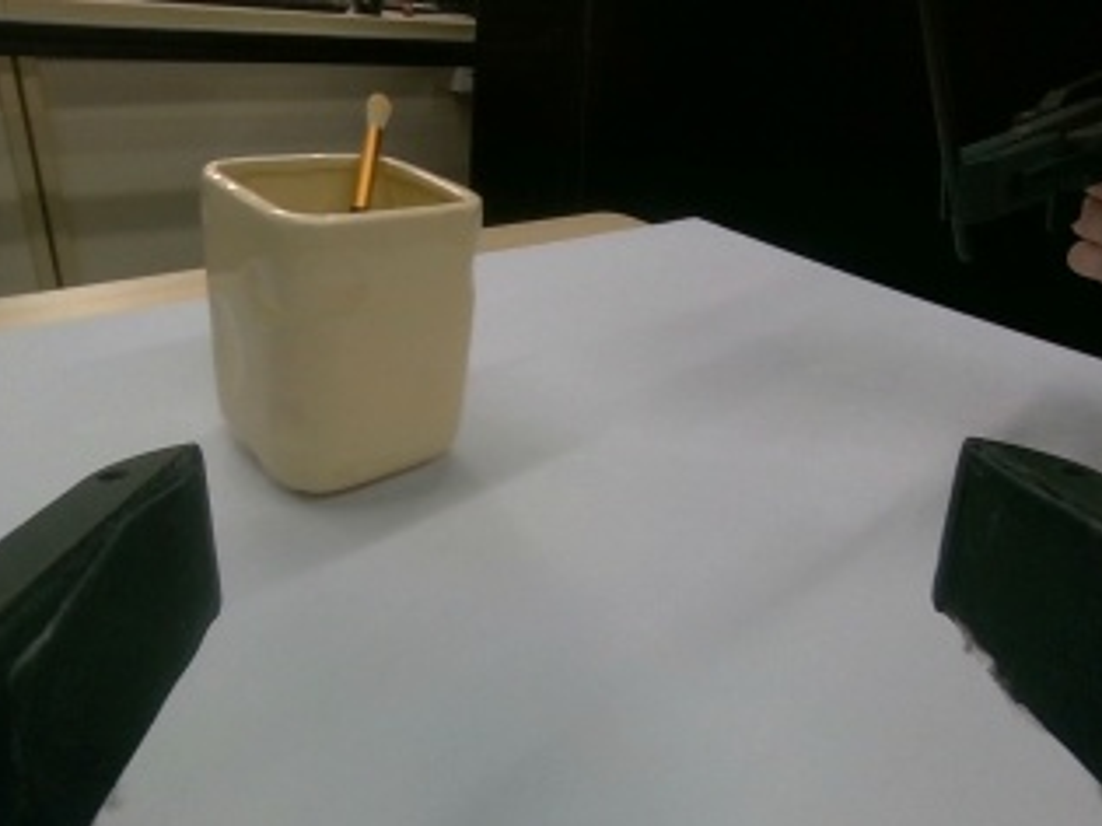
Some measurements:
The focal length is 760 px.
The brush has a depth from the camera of 30.4 centimeters.
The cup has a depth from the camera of 24.6 centimeters.
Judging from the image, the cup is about 13.6 centimeters long.
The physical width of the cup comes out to 9.5 centimeters.
